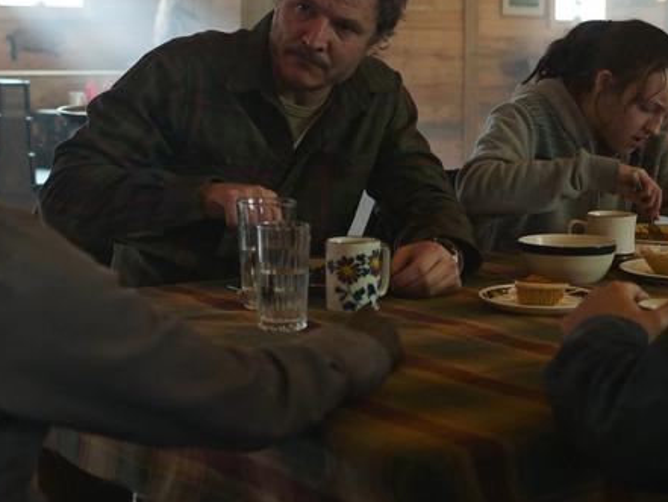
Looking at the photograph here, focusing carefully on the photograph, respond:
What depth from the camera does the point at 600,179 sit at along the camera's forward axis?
2.64m

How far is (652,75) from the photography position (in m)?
2.82

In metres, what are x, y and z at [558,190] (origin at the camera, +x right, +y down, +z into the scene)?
(0.52, -0.14, 2.65)

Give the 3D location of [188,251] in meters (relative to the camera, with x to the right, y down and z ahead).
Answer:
(-0.30, 0.00, 2.44)

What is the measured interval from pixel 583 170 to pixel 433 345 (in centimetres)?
117

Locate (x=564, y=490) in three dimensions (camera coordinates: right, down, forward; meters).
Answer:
(0.24, 0.25, 1.23)

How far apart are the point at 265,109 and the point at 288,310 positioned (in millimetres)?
933

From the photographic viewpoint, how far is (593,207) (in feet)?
9.48

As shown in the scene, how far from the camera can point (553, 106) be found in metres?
2.98

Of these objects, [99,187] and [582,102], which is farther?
[582,102]

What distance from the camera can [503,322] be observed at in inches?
69.3

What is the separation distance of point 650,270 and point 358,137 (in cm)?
78

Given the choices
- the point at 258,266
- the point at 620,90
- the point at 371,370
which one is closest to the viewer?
the point at 371,370

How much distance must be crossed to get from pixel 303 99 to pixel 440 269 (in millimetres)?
730

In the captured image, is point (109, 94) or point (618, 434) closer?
point (618, 434)

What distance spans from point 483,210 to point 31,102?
19.0 ft

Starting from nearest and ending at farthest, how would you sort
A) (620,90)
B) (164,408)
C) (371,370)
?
1. (164,408)
2. (371,370)
3. (620,90)

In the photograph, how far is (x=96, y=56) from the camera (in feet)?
27.1

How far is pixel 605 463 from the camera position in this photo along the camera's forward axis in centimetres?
116

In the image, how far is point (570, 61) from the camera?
3.01 meters

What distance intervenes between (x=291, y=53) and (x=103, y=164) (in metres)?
0.46

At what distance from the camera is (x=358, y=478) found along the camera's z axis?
1.20 meters

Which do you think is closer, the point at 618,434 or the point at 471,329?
the point at 618,434
